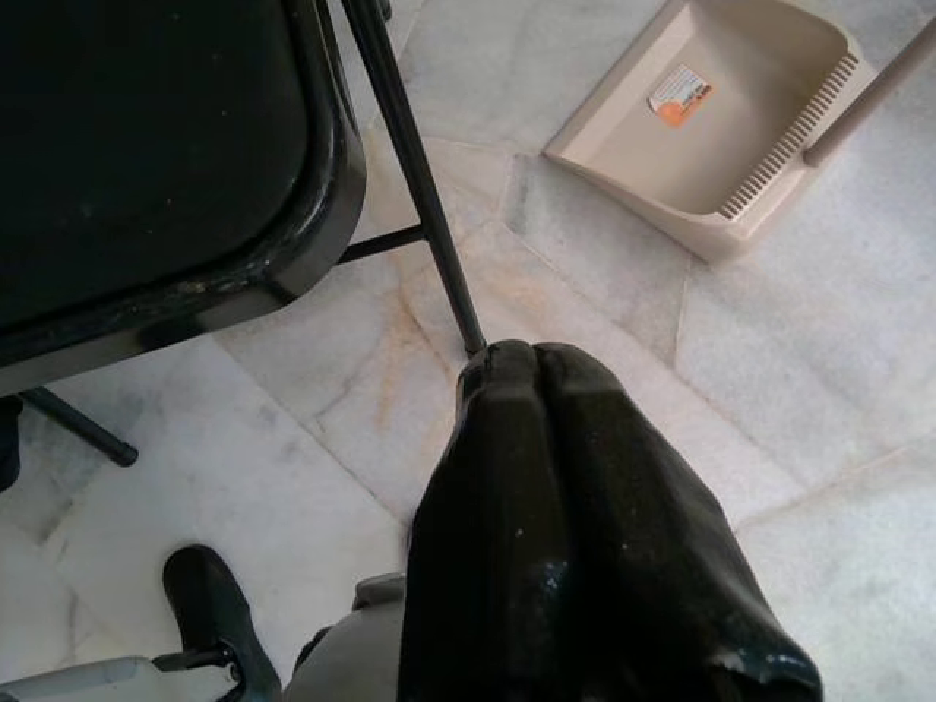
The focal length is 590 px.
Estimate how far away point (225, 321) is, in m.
0.240
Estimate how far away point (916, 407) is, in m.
0.595
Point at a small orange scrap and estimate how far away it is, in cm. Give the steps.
Position in the image: (680, 94)
Opposite edges: (660, 116), (697, 75)
Span in the image = sqrt((697 - 660)^2 + (116 - 75)^2) = 55 px
Actual span ≈ 6.1 cm
Distance from the camera = focal length * actual span / span in the image = 590 * 6.1 / 55 = 65.4 cm
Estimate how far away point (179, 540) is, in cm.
63.4
